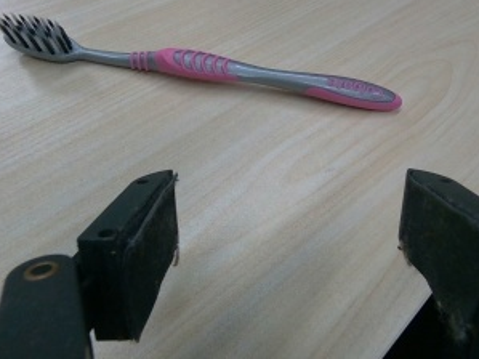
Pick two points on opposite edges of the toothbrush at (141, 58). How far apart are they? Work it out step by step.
Physical size ≈ 18.5 cm
Edge pixels: (1, 31), (397, 108)
Apparent size = sqrt((397 - 1)^2 + (108 - 31)^2) = 403 px
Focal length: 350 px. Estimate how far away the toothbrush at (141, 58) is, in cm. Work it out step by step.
Depth = focal length * physical size / apparent size = 350 * 18.5 / 403 = 16.1 cm
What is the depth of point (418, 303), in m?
0.123
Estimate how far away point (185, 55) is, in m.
0.158
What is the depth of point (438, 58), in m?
0.200
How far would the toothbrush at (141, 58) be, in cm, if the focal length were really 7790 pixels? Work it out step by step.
Depth = focal length * physical size / apparent size = 7790 * 18.5 / 403 = 357.6 cm
